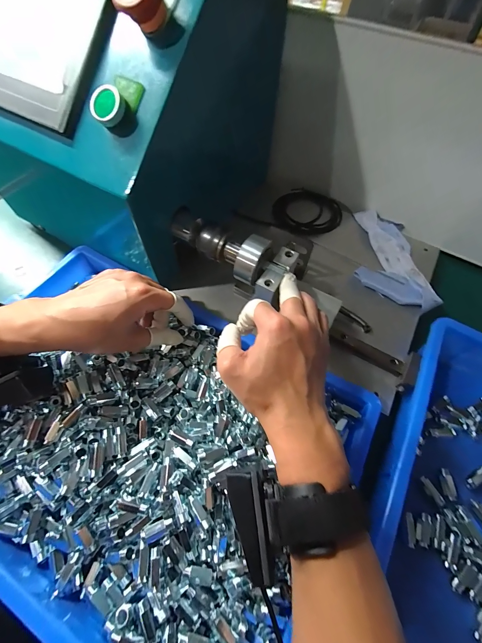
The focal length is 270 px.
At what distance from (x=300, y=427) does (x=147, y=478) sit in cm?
15.1

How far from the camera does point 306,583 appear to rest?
157 mm

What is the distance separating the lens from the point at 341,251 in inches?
16.22

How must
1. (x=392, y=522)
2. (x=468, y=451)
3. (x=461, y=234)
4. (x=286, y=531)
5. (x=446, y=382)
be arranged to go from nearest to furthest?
(x=286, y=531) < (x=392, y=522) < (x=468, y=451) < (x=446, y=382) < (x=461, y=234)

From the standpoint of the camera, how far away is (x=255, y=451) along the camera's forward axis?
0.244 metres

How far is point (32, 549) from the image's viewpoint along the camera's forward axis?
0.233m

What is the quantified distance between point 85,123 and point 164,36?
9.8 cm

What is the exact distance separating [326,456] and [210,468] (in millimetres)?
114

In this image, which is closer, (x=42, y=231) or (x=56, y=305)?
(x=56, y=305)

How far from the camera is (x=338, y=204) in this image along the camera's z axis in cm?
46.5

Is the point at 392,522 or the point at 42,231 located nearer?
the point at 392,522

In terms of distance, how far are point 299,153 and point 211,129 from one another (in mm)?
173

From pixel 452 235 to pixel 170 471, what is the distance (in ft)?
1.611

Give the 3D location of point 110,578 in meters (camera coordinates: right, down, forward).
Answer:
(-0.112, 0.219, 0.229)

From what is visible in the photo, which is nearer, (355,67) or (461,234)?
(355,67)

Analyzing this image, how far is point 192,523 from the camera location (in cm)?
23.3

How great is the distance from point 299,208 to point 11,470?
49.4cm

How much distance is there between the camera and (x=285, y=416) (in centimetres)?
19.4

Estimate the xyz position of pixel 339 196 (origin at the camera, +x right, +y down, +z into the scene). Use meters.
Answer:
(0.171, -0.216, 0.465)

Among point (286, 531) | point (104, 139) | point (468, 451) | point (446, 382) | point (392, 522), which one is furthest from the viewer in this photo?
point (446, 382)

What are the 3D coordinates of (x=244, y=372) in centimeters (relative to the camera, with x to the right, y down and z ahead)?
(0.2, 3.9, 20.2)

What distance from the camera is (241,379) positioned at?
20.2 centimetres

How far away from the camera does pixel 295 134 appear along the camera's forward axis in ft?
1.475
